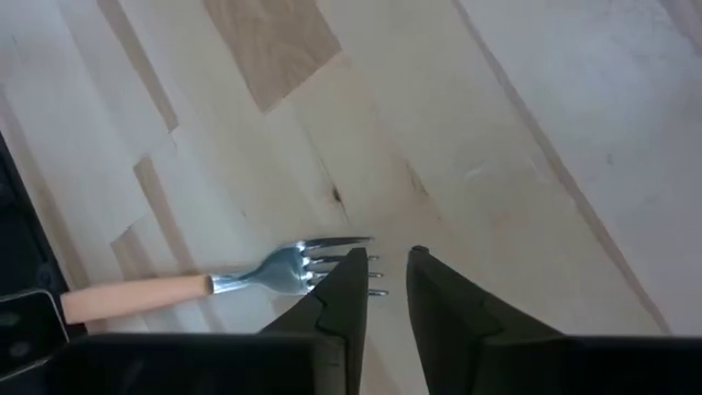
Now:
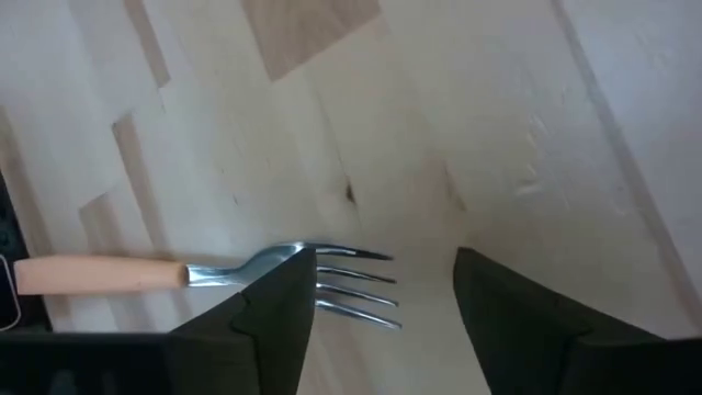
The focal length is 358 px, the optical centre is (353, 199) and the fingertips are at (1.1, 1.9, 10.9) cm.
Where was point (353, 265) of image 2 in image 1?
[345, 250]
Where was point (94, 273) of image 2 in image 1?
[132, 292]
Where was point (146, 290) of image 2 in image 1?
[176, 302]
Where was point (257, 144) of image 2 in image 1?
[257, 166]
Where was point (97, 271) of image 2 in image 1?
[134, 290]
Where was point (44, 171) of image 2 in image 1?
[77, 215]
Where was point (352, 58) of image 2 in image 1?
[324, 89]
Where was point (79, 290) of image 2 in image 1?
[120, 308]
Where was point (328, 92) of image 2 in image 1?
[309, 118]
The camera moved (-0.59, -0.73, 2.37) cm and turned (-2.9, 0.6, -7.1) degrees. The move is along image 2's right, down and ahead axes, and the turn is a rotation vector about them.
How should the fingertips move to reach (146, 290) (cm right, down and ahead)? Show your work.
In image 1: (176, 302)
Lens distortion: small
With the camera's turn undone = (176, 302) rotated by (2.9, -0.6, 7.1) degrees = (163, 261)
Parallax in y = 261 − 290 = -29 px
Pixels from centre = 261 − 199 = 62 px
Depth = (focal length × move down − pixels from centre × move ahead) ÷ parallax = (358 × (-0.73) − 62 × 2.37) ÷ (-29) = (-261.34 − 146.94) ÷ (-29) = -408.28 ÷ (-29) = 14.1 cm
Right of the camera = (x − centre x) × depth ÷ focal length = (146 − 353) × 14.1 ÷ 358 = -8.2 cm
Down from the camera = (y − centre y) × depth ÷ focal length = (290 − 199) × 14.1 ÷ 358 = 3.6 cm
Offset = (right, down, depth) − fingertips = (-8.2, 3.6, 14.1) − (1.1, 1.9, 10.9) = (-9.3, 1.7, 3.2) cm
Between the fingers? no
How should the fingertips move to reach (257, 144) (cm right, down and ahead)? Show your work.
In image 1: (257, 166)
Lens distortion: small
With the camera's turn undone = (257, 166) rotated by (2.9, -0.6, 7.1) degrees = (258, 136)
Parallax in y = 136 − 144 = -8 px, too small to triangulate
Estimated depth ≈ 11.9 cm
Right of the camera = (x − centre x) × depth ÷ focal length = (257 − 353) × 11.9 ÷ 358 = -3.2 cm
Down from the camera = (y − centre y) × depth ÷ focal length = (144 − 199) × 11.9 ÷ 358 = -1.8 cm
Offset = (right, down, depth) − fingertips = (-3.2, -1.8, 11.9) − (1.1, 1.9, 10.9) = (-4.3, -3.7, 1.0) cm
Between the fingers? no
